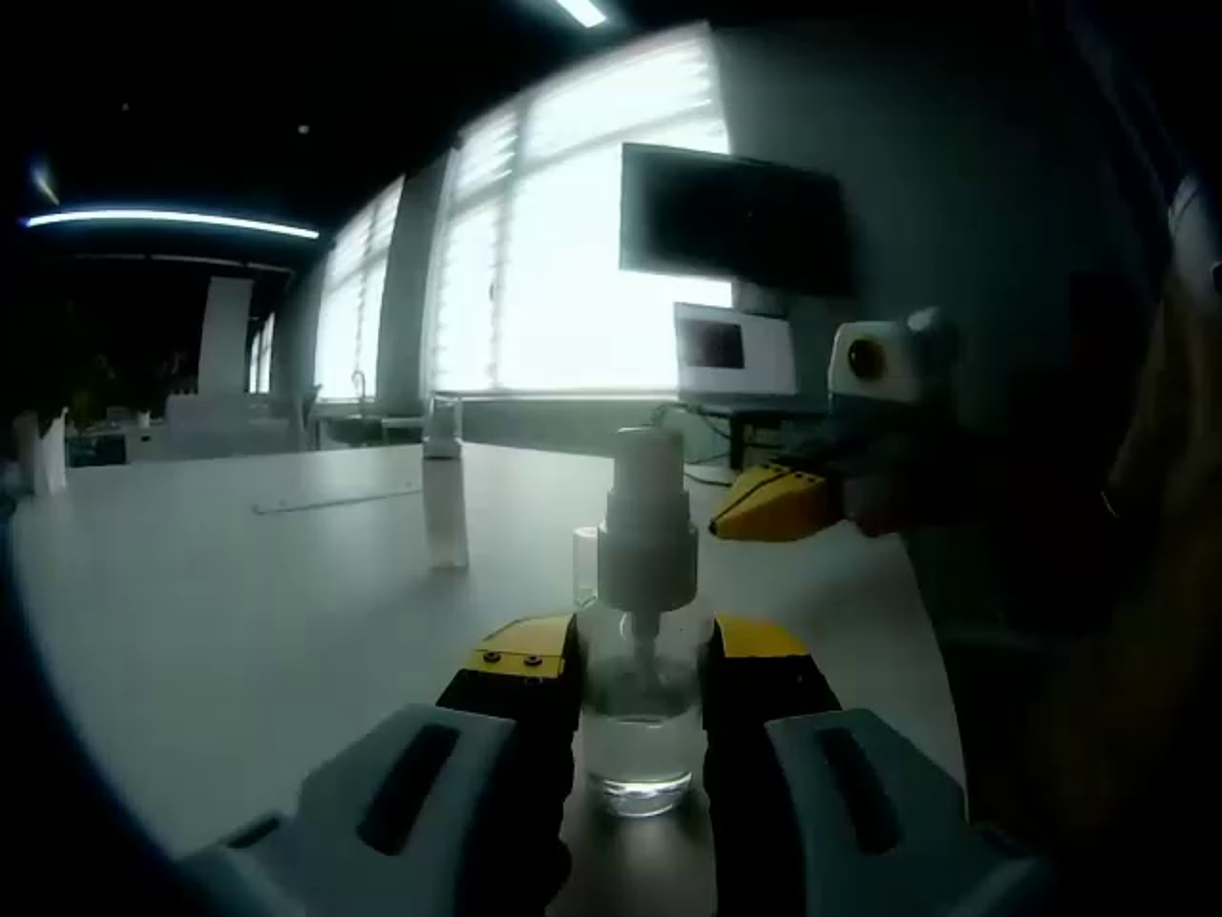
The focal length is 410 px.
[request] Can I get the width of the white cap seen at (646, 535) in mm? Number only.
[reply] 18
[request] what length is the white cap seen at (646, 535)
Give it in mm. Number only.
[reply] 39
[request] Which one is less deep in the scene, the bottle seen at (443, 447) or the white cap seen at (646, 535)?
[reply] white cap
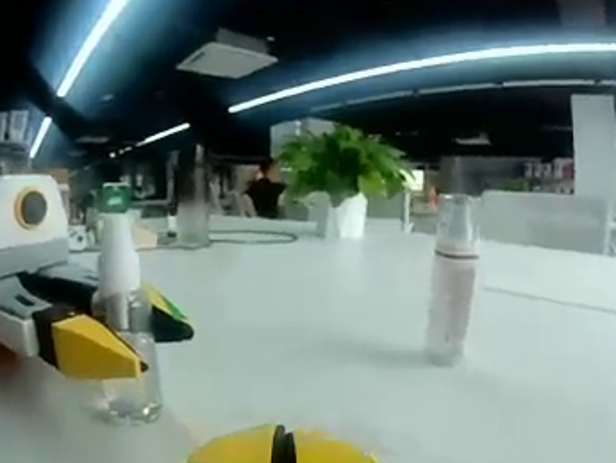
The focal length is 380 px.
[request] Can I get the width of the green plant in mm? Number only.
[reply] 191
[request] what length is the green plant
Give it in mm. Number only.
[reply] 301
